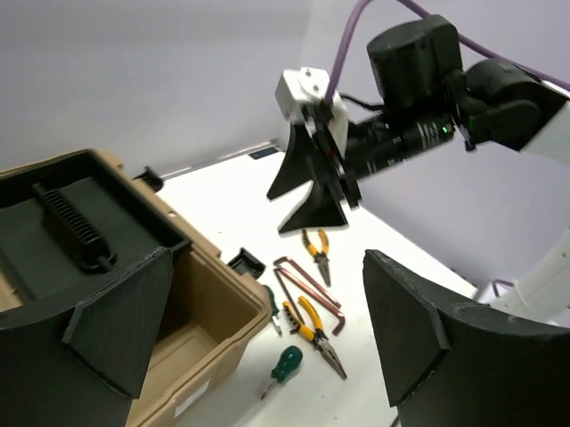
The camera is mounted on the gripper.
* **more distant of point [178, 381] / point [187, 205]:** Point [187, 205]
* **more distant of point [403, 142] / point [521, 283]:** Point [521, 283]
* **more distant of point [116, 113] / point [500, 391]:** Point [116, 113]
* **depth at point [311, 387]:** 0.560 m
* **Euclidean point [187, 205]–point [311, 387]:** 0.477 m
* **distance from point [178, 381] to point [116, 113]:** 0.564 m
* **3D dist point [500, 391] to point [403, 142]:** 0.302 m
